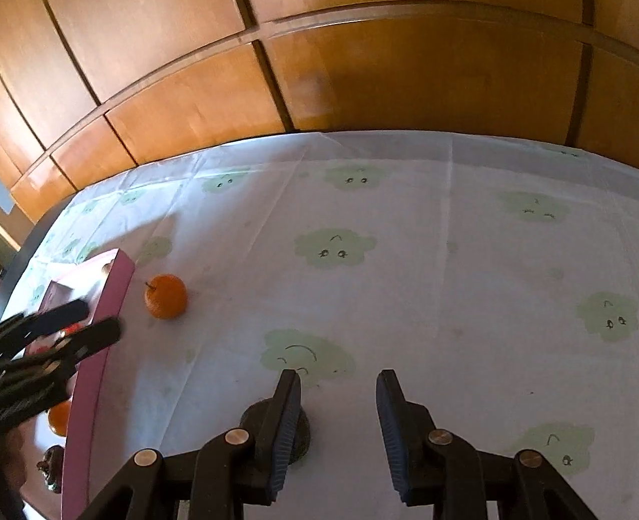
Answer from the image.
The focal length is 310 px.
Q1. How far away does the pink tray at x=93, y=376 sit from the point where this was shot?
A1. Roughly 216 millimetres.

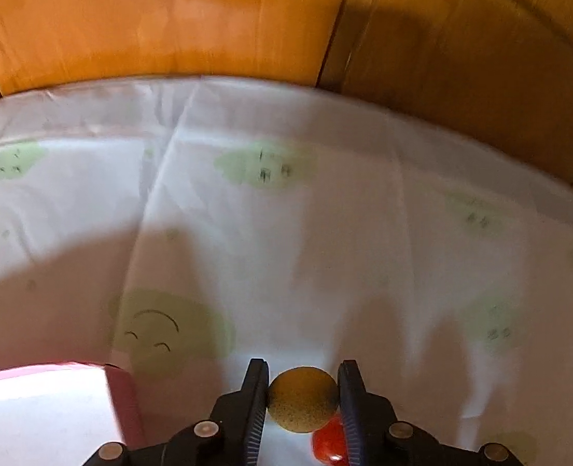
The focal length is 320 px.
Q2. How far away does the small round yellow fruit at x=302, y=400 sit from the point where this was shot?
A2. Roughly 104 millimetres.

